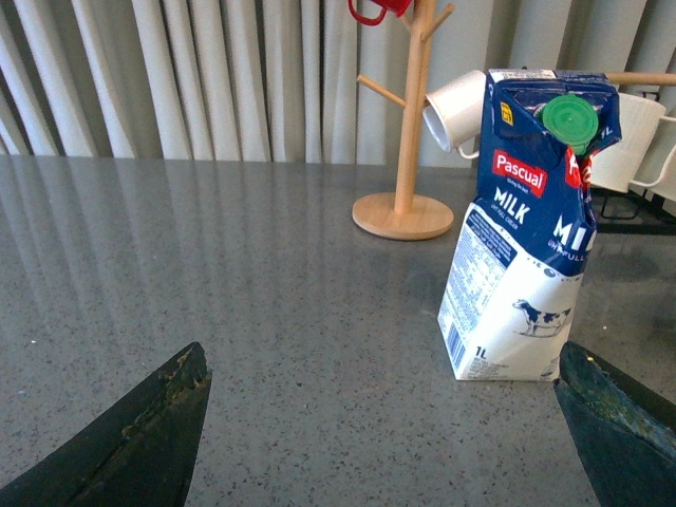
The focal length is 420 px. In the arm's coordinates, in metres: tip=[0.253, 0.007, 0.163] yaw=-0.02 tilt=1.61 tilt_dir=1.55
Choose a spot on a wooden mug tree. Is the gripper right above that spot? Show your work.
Wooden mug tree: at (407, 117)
Where the gripper would land: below the picture
Error right in the picture ≈ 0.072 m
Error up in the picture ≈ 0.411 m
Picture right, in the arm's axes = (cos(yaw), sin(yaw)) = (cos(-0.02), sin(-0.02)) = (1.000, -0.020)
Picture up, in the arm's axes = (-sin(yaw), cos(yaw)) = (0.020, 1.000)
Move = error right × picture right + error up × picture up = 0.072 × (1.000, -0.020) + 0.411 × (0.020, 1.000) = (0.080, 0.410) m
Goal = tip + move = (0.253, 0.007) + (0.080, 0.410) = (0.333, 0.417) m
Distance to move = √(0.080² + 0.410²) = 0.418 m
Lined up (within 0.02 m)? 0.418 ≥ 0.02, so no
